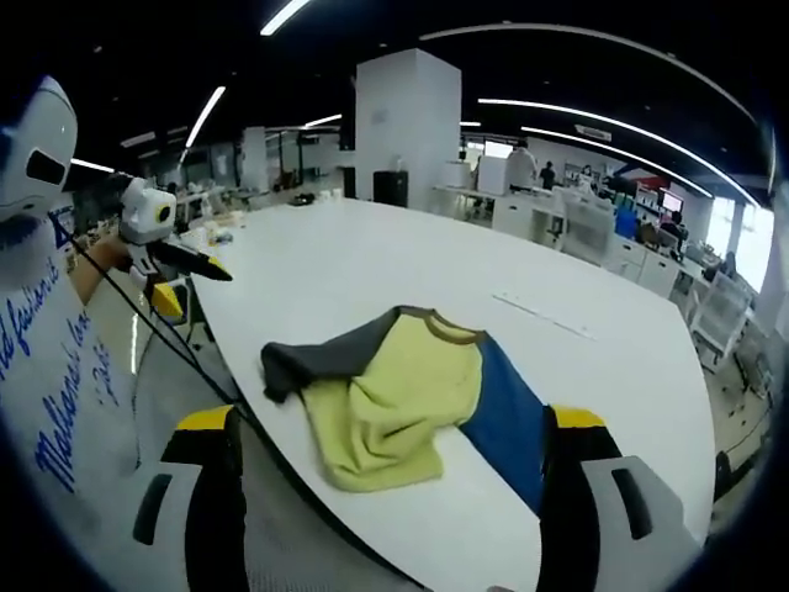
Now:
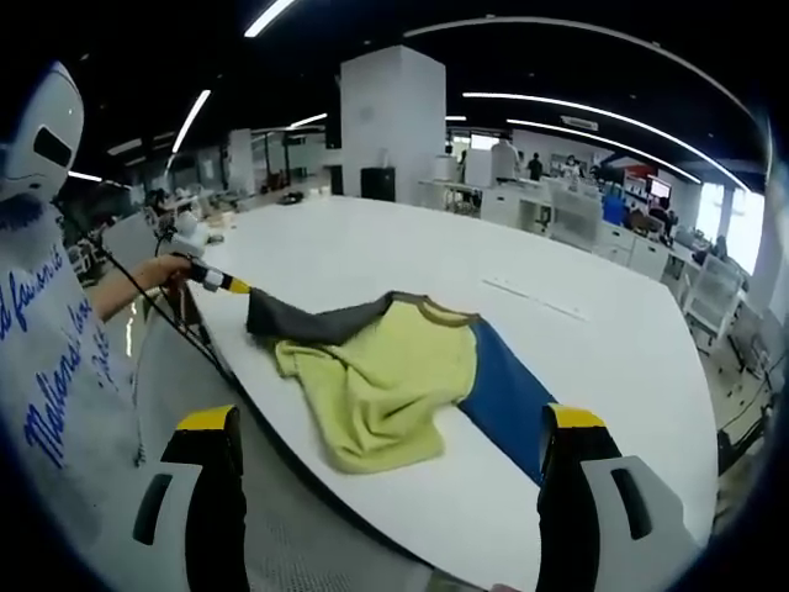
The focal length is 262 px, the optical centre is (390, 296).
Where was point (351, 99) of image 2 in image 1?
[366, 101]
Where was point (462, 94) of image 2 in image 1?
[478, 100]
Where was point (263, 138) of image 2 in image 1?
[277, 137]
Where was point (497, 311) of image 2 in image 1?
[504, 328]
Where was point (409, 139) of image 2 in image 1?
[423, 144]
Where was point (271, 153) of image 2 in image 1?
[285, 152]
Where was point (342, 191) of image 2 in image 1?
[354, 194]
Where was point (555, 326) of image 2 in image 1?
[563, 346]
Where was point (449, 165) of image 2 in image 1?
[462, 172]
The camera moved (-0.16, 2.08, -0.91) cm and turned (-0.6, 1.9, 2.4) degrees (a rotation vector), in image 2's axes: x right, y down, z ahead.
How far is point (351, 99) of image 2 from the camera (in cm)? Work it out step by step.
Same point in image 1: (366, 101)
Lens distortion: too large to triangulate
Depth by eye: about 266.6 cm
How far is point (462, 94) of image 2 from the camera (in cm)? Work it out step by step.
Same point in image 1: (478, 100)
Lens distortion: too large to triangulate
Depth by eye: about 409.8 cm
